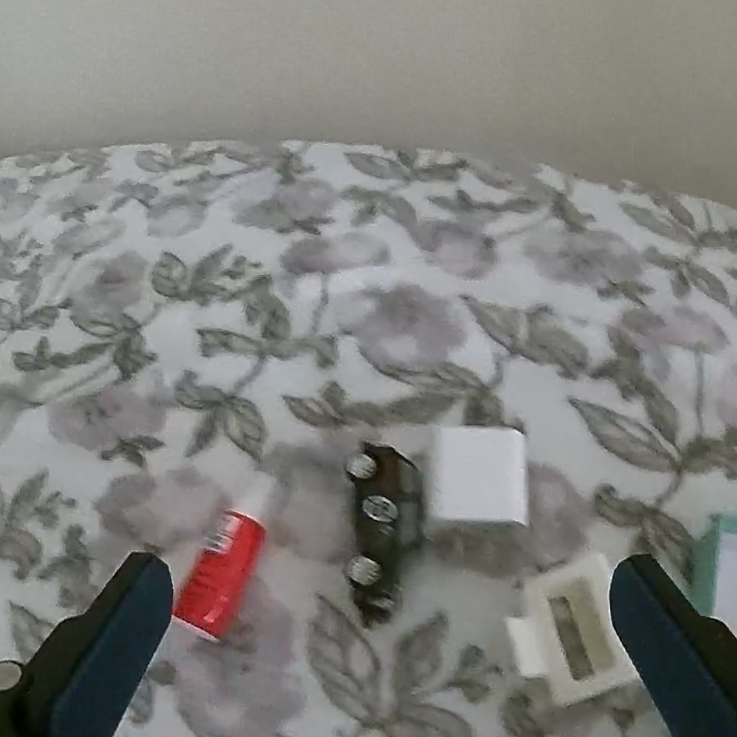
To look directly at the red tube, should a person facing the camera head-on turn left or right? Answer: right
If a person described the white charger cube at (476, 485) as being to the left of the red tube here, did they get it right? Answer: no
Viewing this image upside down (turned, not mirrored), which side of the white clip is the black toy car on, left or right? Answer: right
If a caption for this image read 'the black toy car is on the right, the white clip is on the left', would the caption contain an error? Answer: yes
